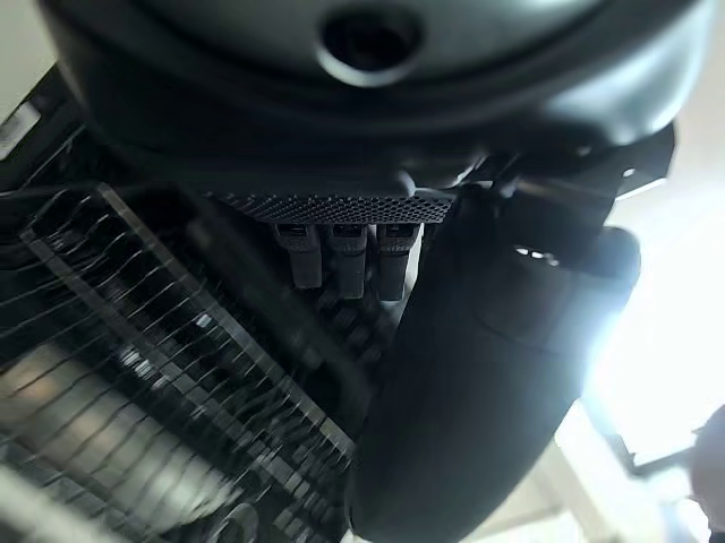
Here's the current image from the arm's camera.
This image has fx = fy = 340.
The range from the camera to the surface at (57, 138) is 30 cm.
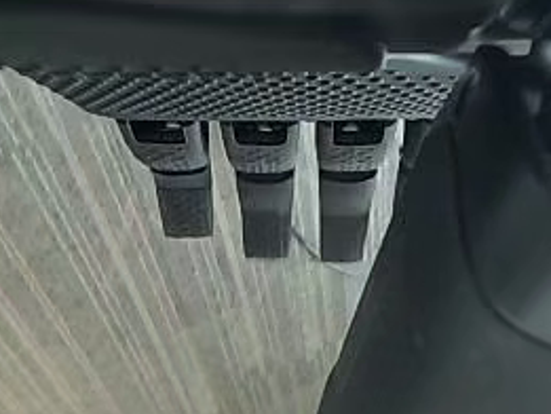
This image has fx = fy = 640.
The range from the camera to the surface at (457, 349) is 6 cm.
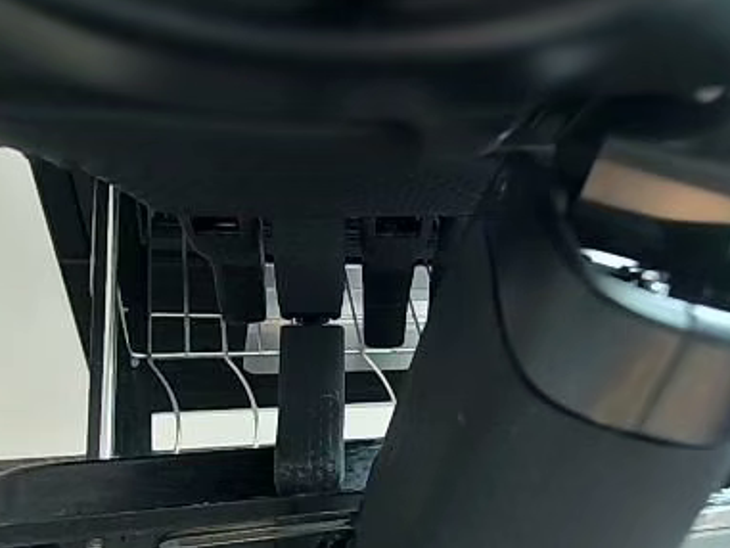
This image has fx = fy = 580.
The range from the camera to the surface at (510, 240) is 6 cm.
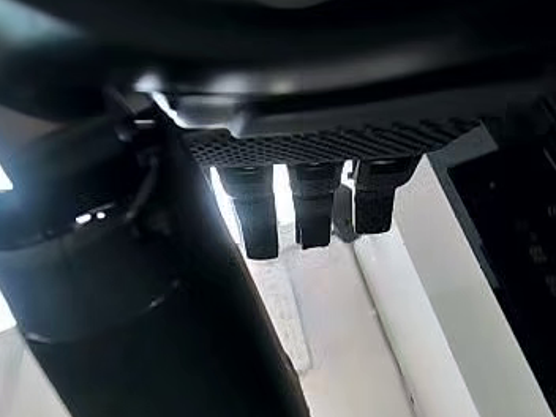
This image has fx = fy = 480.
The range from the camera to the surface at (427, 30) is 6 cm.
